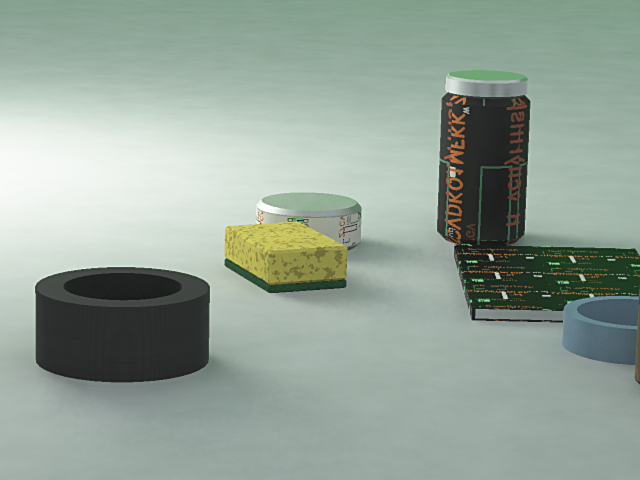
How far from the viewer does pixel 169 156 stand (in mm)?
2145

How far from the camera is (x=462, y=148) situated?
1.751 meters

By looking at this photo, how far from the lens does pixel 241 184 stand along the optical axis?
200.8 centimetres

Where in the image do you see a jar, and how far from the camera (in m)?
[483, 158], 1.746 m

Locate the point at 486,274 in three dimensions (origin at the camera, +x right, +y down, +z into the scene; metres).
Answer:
(0.124, 0.026, 1.626)

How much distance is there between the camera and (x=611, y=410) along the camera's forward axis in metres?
1.315

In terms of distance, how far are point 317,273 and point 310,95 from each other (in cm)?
99.7

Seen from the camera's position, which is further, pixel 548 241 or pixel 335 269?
pixel 548 241

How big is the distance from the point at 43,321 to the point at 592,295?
0.420 metres

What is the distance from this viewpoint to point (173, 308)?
4.435ft

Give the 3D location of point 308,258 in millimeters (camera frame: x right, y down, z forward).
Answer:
(-8, 14, 1595)

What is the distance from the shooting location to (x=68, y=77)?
2677mm

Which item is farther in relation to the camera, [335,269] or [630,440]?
[335,269]

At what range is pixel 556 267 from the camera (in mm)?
1655

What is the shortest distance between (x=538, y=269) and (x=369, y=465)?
48.0cm

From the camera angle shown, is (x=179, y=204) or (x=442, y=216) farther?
(x=179, y=204)

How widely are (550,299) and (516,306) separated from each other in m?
0.035

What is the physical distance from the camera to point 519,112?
174.9 centimetres
